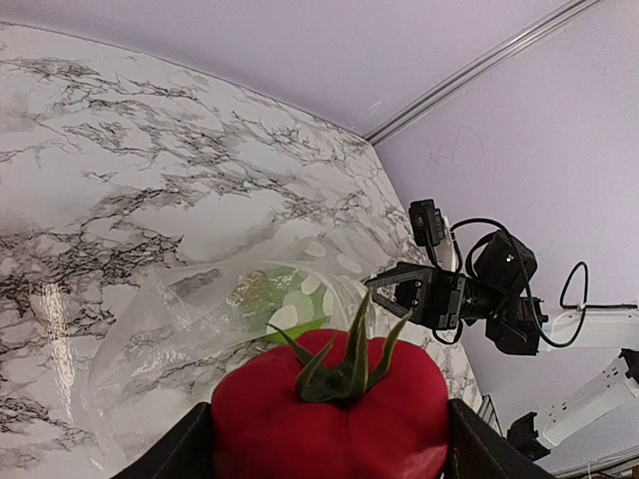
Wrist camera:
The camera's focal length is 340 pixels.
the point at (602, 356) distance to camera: 0.548 m
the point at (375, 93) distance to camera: 0.699 m
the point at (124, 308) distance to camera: 0.227 m
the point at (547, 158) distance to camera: 0.625 m
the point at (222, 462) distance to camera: 0.072 m
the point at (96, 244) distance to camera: 0.230 m
